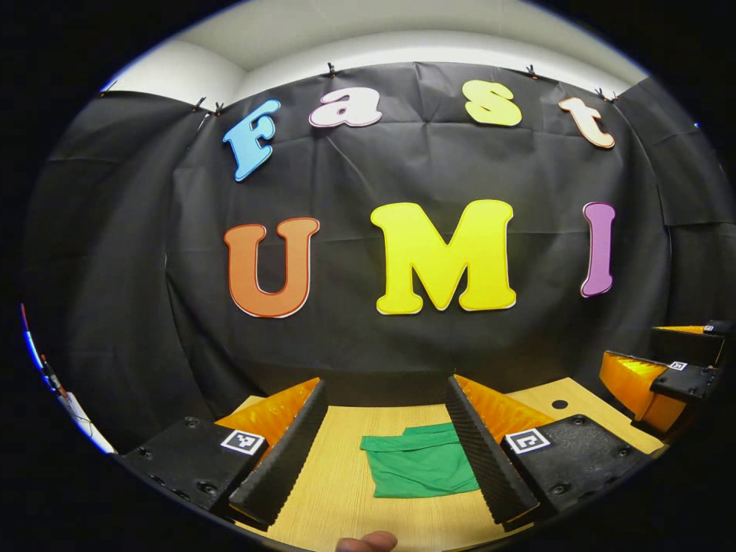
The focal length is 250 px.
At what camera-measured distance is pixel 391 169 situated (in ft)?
1.529

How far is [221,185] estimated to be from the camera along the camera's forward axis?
526mm

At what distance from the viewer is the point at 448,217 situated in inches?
18.15

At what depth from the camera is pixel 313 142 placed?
1.596ft

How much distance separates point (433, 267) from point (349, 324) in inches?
8.67

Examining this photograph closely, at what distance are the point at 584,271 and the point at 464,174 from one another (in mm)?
400

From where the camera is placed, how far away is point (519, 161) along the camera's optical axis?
0.423 meters

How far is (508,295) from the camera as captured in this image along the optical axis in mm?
456

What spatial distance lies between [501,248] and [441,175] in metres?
0.214

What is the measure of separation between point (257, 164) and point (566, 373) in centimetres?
104.5

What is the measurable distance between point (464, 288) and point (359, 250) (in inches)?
9.06

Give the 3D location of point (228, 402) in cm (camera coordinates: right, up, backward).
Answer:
(-45.3, -44.5, -58.1)

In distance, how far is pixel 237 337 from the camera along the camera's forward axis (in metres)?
0.550

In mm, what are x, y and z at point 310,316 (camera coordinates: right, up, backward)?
(-127, -99, -516)

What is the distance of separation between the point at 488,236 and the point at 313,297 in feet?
1.290

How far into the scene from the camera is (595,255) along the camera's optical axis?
0.406 meters

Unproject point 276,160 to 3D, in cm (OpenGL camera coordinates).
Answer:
(-22.9, 31.5, -50.4)

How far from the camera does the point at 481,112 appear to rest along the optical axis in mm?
420
